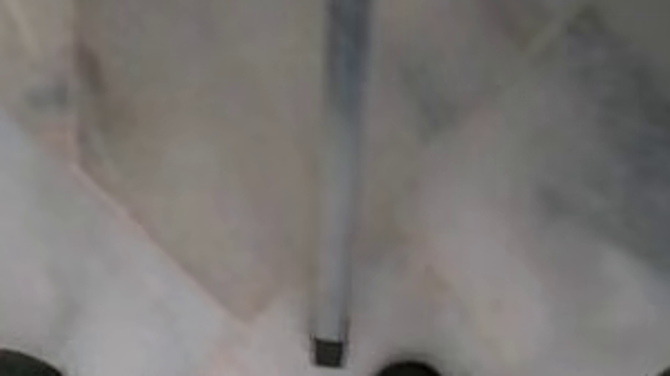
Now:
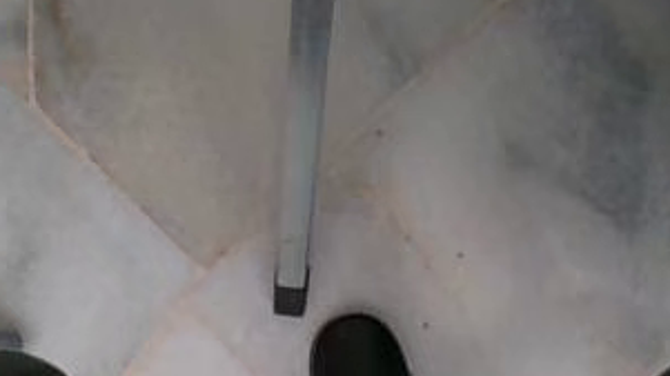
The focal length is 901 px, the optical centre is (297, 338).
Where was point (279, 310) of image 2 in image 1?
[318, 361]
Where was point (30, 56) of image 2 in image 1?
[71, 120]
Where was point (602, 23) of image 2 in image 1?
[634, 69]
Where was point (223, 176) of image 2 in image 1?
[261, 232]
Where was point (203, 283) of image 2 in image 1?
[243, 337]
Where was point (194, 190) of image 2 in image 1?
[232, 245]
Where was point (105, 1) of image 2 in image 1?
[143, 65]
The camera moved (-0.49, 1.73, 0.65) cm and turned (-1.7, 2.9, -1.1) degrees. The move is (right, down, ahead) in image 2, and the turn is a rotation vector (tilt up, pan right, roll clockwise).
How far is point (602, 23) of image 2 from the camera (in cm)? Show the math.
Match in image 1: (634, 69)
Lens distortion: small
Corrected for the turn = (634, 69) rotated by (1.7, -2.9, 1.1) degrees = (591, 51)
Shift in y = 51 - 23 = 28 px
Pixels from centre = 51 - 338 = -287 px
Depth = (focal length × move down - pixels from centre × move ahead) / shift = (901 × 1.73 - (-287) × 0.65) / 28 = (1558.73 - (-186.55)) / 28 = 1745.28 / 28 = 62.3 cm
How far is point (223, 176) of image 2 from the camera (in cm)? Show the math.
Match in image 1: (261, 232)
Lens distortion: small
Corrected for the turn = (261, 232) rotated by (1.7, -2.9, 1.1) degrees = (217, 203)
Shift in y = 203 - 176 = 27 px
Pixels from centre = 203 - 338 = -135 px
Depth = (focal length × move down - pixels from centre × move ahead) / shift = (901 × 1.73 - (-135) × 0.65) / 27 = (1558.73 - (-87.75)) / 27 = 1646.48 / 27 = 61.0 cm
